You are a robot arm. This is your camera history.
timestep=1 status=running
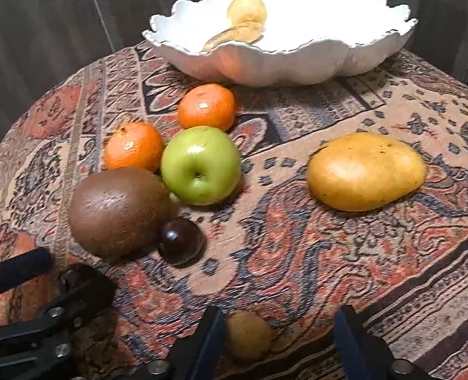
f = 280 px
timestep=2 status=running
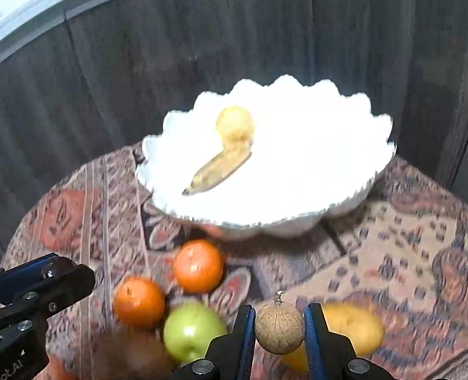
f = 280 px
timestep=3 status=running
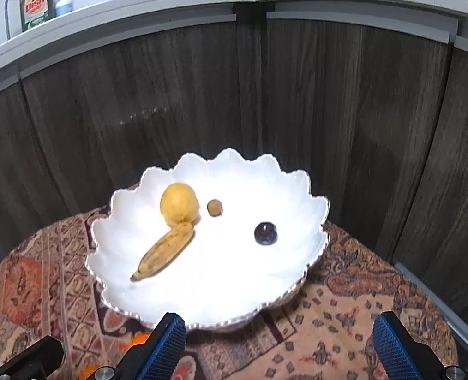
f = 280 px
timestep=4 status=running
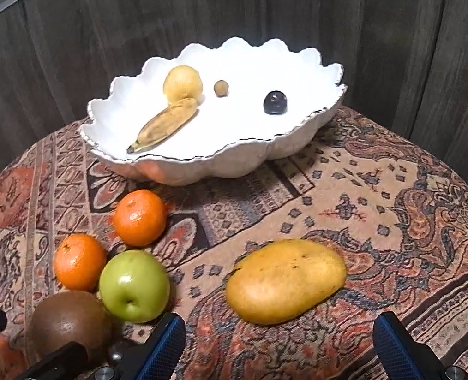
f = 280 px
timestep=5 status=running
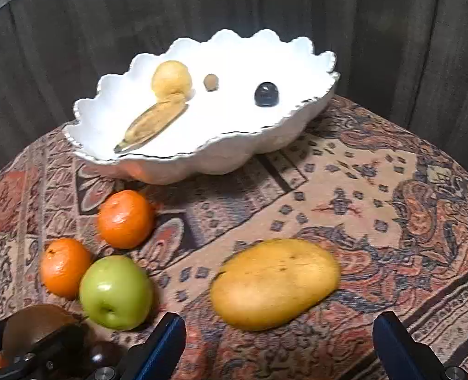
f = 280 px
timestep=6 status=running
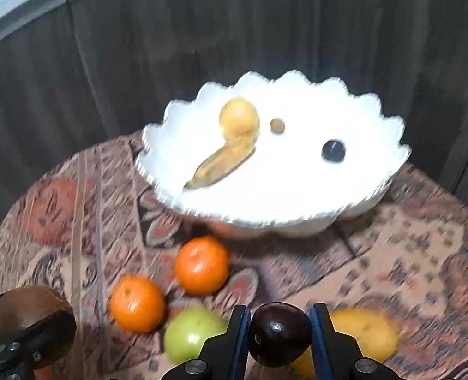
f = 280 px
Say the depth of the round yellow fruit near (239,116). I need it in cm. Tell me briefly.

34.7 centimeters, roughly.

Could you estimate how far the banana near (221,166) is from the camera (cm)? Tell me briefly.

Its depth is about 31.4 centimeters.

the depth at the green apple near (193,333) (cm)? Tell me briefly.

Its depth is about 16.3 centimeters.

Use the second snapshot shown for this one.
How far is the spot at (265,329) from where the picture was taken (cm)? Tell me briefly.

I'd say 10.0 centimeters.

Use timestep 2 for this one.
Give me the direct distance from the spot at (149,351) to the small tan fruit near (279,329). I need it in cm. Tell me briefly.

Roughly 12.4 centimeters in a straight line.

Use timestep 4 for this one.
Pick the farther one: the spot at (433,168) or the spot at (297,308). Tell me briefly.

The more distant is the spot at (433,168).

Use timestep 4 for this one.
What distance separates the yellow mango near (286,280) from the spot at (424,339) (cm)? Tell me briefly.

10.5 centimeters or so.

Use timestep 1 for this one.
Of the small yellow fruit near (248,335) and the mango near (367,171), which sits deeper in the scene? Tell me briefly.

It's the mango.

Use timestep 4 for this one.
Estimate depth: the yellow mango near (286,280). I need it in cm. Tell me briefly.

The camera is 15.2 centimeters from the yellow mango near (286,280).

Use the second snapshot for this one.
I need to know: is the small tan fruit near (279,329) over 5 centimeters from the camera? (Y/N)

Y

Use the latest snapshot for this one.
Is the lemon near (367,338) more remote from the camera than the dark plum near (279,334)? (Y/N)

Y

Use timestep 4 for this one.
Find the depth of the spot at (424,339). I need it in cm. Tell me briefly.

About 13.5 centimeters from the camera.

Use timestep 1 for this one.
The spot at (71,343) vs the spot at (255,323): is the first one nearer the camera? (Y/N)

Y

